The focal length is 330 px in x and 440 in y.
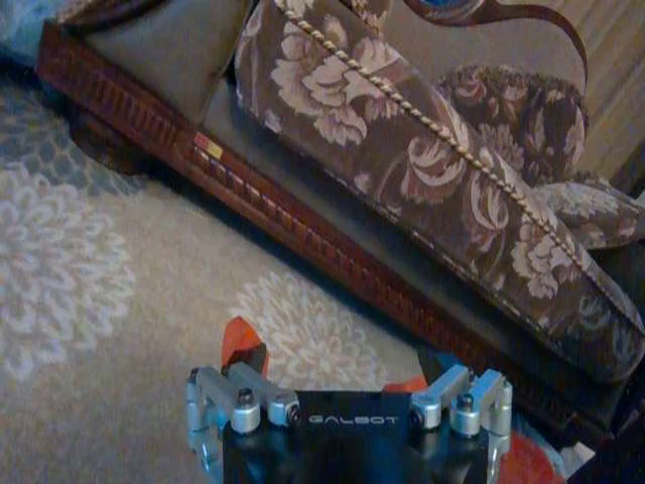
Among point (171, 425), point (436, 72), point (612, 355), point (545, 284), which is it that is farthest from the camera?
point (436, 72)

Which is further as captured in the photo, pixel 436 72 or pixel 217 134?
pixel 436 72

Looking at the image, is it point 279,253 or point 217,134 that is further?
point 279,253

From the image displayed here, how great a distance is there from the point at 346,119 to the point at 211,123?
10.87 inches

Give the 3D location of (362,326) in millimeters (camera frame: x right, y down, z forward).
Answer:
(98, 170, 929)

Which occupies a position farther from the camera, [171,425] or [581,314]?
[581,314]

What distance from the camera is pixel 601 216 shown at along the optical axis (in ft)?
3.732

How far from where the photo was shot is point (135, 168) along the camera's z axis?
71.2 centimetres

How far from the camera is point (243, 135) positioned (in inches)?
26.66

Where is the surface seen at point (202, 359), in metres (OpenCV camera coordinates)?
(-0.205, 0.140, 0.535)

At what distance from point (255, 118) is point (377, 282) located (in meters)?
0.428

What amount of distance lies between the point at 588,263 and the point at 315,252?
0.721m

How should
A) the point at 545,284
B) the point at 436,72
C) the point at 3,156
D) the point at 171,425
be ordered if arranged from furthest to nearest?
1. the point at 436,72
2. the point at 545,284
3. the point at 3,156
4. the point at 171,425

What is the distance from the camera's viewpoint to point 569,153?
1.497 metres

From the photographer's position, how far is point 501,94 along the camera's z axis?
134.7cm

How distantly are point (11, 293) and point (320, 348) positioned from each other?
0.530m

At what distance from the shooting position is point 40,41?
1.859 feet

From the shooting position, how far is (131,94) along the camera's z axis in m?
0.613

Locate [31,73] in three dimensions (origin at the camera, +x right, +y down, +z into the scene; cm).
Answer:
(-64.7, -28.2, 71.4)

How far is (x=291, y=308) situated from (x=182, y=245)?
0.262 metres

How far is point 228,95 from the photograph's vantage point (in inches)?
25.40

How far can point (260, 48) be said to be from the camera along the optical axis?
1.817ft

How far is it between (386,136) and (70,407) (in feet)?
1.865
